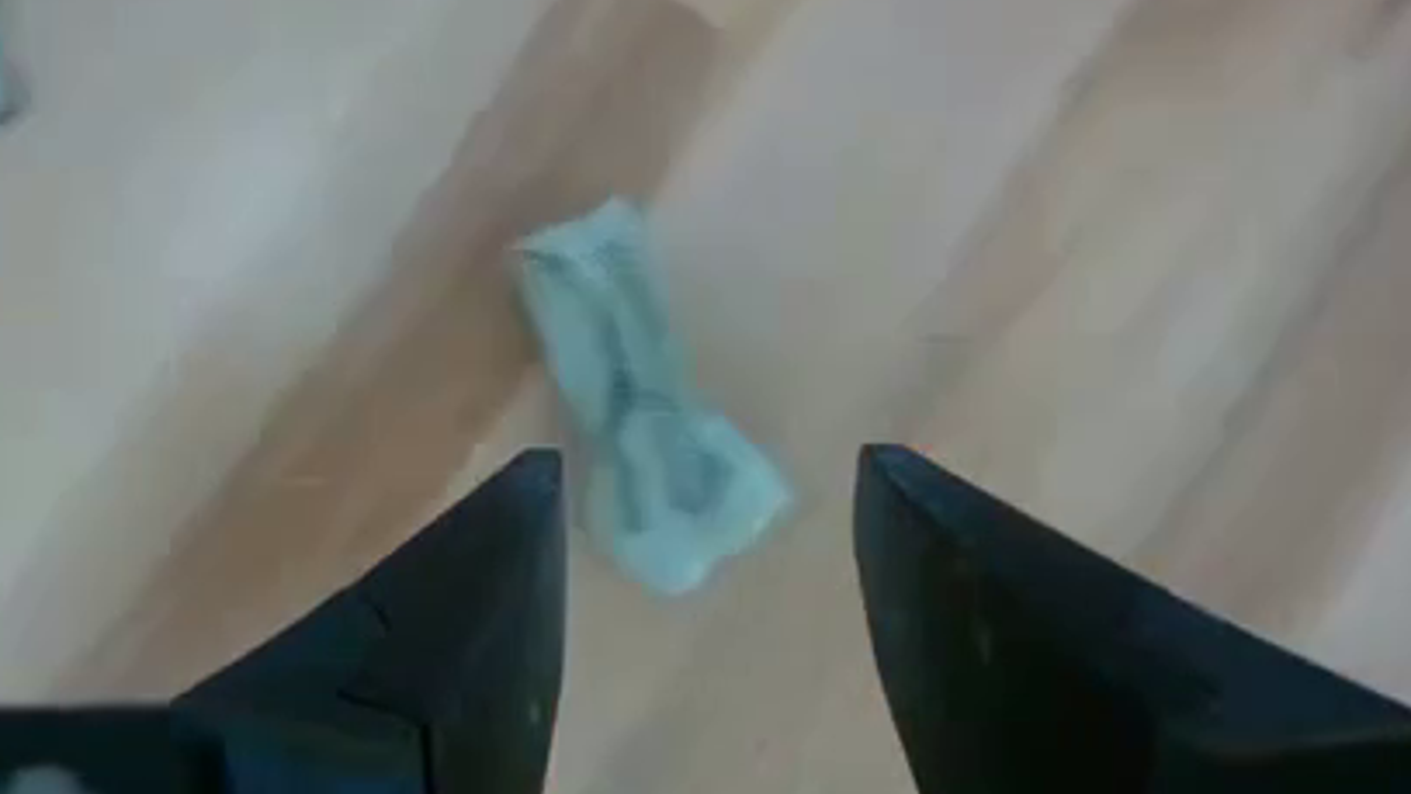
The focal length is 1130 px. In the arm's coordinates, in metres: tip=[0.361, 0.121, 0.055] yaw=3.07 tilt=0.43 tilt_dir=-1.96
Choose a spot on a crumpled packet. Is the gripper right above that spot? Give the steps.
Crumpled packet: pixel (646, 400)
Spot straight below the gripper: (636, 456)
Offset right in the picture ≈ 0.000 m
Offset up in the picture ≈ 0.008 m
Picture right, in the arm's axes = (cos(yaw), sin(yaw)) = (cos(3.07), sin(3.07)) = (-0.997, 0.072)
Picture up, in the arm's axes = (-sin(yaw), cos(yaw)) = (-0.072, -0.997)
Move = offset right × picture right + offset up × picture up = 0.000 × (-0.997, 0.072) + 0.008 × (-0.072, -0.997) = (-0.001, -0.008) m
Target = tip + move = (0.361, 0.121) + (-0.001, -0.008) = (0.360, 0.113) m
Length of the move = √((-0.001)² + (-0.008)²) = 0.008 m
Lined up (within 0.02 m)? 0.008 < 0.02, so yes
